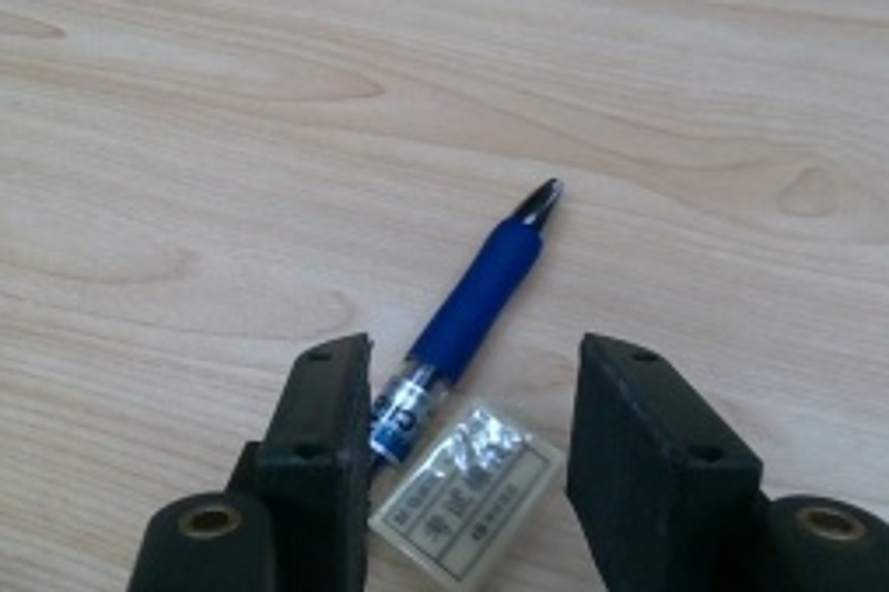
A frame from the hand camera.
The estimate for the length of the small wrapped eraser located at <467, 506> is 0.03 m.
The small wrapped eraser located at <467, 506> has a width of 0.02 m.
Between the small wrapped eraser located at <467, 506> and the blue pen located at <470, 296>, the lens is nearest to the small wrapped eraser.
